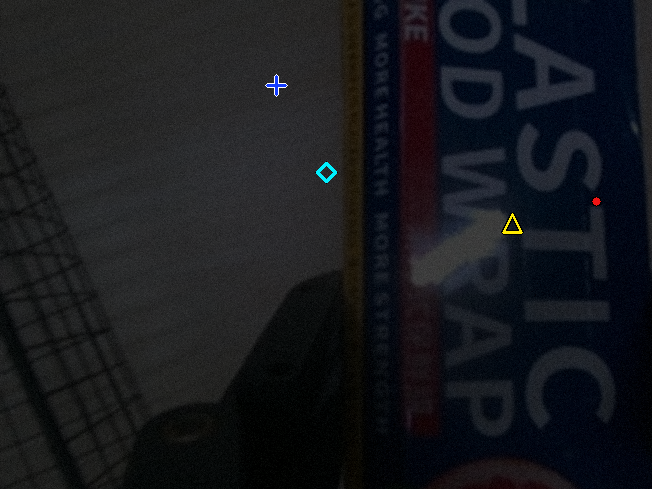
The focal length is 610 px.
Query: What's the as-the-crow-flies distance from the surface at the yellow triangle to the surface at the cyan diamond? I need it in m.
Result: roughly 0.192 meters
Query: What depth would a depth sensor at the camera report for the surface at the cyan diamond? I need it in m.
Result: roughly 0.276 meters
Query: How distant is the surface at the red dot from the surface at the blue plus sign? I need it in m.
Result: roughly 0.207 meters
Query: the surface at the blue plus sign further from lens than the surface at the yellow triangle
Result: yes
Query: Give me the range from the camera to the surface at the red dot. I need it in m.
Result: roughly 0.090 meters
